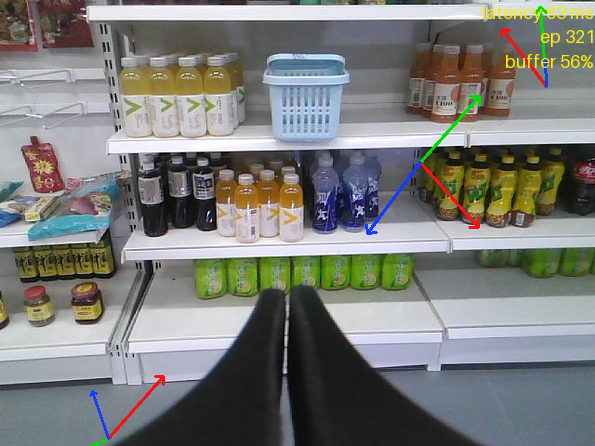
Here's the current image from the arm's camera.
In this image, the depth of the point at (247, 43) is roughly 1.38 metres.
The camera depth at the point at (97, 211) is 1.22 metres.
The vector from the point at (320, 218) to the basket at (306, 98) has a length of 0.38 metres.
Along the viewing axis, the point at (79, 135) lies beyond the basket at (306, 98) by 0.38 metres.
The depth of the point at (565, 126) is 1.20 metres.
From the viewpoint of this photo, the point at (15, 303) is 1.41 metres away.
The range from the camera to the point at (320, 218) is 1.29 metres.
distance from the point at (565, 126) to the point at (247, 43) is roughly 0.91 metres
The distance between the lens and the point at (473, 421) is 1.21 metres.
